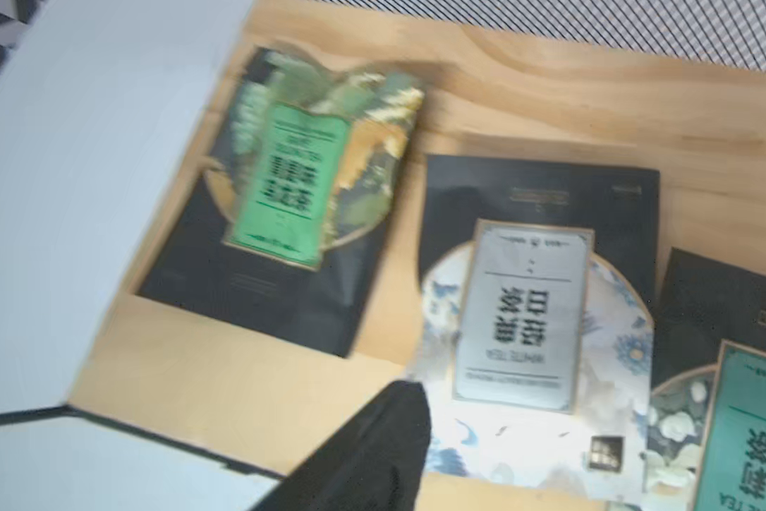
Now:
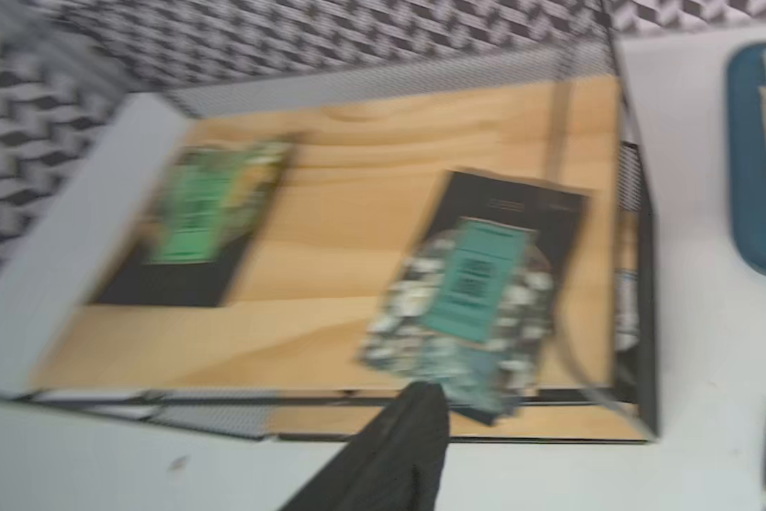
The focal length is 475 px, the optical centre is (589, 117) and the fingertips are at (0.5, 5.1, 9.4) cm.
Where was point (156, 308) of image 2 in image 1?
[247, 331]
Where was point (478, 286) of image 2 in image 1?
out of view
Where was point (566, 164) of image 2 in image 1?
out of view
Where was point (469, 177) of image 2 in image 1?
[721, 267]
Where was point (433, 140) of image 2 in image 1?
[660, 144]
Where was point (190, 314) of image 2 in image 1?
[300, 357]
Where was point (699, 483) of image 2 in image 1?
out of view
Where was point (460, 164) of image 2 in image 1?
[714, 212]
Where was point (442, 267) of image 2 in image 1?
[701, 434]
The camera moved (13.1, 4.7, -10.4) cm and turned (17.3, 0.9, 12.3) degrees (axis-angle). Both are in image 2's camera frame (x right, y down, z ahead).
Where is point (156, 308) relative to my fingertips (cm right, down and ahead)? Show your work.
In image 1: (247, 331)
Lens distortion: small
With the camera's turn undone = (247, 331) rotated by (-17.3, -0.9, -12.3) degrees = (233, 639)
Shift in y = 639 - 308 = 331 px
Pixels from centre = 639 - 117 = 522 px
Depth = (focal length * move down - pixels from centre * move ahead) / shift = (475 * 4.7 - 522 * (-10.4)) / 331 = (2232.5 - (-5428.8)) / 331 = 7661.3 / 331 = 23.1 cm
Right of the camera ~ -21.2 cm
Down from the camera ~ 8.6 cm
Offset = (right, down, depth) - fingertips = (-21.2, 8.6, 23.1) - (0.5, 5.1, 9.4) = (-21.7, 3.5, 13.7) cm
Would closing now pinch that exact spot? no
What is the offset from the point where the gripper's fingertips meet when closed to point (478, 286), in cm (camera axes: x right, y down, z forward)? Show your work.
In image 1: out of view, so can't triangulate
Depth by eye ~ 20.7 cm
Right of the camera ~ -4.9 cm
Down from the camera ~ 6.9 cm
Offset = (right, down, depth) - fingertips = (-4.9, 6.9, 20.7) - (0.5, 5.1, 9.4) = (-5.4, 1.8, 11.3) cm
Would closing now pinch that exact spot? no
